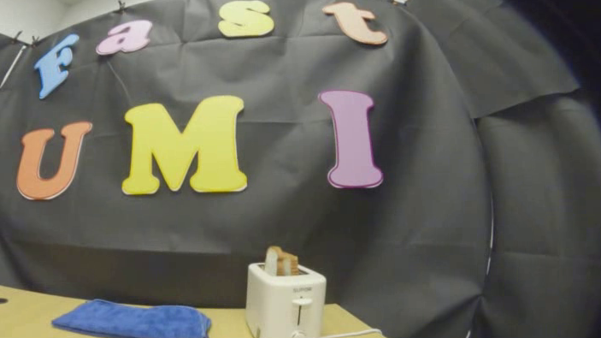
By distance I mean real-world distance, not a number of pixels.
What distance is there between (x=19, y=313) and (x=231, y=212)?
69.6 cm

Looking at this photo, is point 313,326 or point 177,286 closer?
point 313,326

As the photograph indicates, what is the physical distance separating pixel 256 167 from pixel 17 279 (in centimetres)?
102.1

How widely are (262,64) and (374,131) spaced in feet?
1.326

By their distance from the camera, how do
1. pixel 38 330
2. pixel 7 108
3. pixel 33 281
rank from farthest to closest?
pixel 7 108 → pixel 33 281 → pixel 38 330

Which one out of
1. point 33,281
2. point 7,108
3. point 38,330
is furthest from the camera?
point 7,108

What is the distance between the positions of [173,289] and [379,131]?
2.546 feet

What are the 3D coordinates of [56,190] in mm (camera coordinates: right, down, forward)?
(-781, 23, 675)

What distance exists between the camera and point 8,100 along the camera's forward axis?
73.2 centimetres

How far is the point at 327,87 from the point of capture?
827 mm

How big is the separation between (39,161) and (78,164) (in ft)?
0.635

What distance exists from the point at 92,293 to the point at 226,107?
77.7 centimetres

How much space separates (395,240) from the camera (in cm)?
74.6

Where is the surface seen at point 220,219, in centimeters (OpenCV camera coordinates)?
(-20.9, 14.9, 71.0)

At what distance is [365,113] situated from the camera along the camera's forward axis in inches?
31.51

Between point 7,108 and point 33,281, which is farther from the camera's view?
point 7,108

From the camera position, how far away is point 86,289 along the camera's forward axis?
1.983 feet

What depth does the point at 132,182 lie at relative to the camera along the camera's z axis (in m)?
0.716

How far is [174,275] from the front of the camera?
66.0 centimetres

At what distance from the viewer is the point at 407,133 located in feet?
2.633

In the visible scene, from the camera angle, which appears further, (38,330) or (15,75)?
(15,75)

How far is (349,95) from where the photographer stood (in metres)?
0.814

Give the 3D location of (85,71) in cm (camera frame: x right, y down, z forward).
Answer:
(-75.0, -51.6, 82.8)
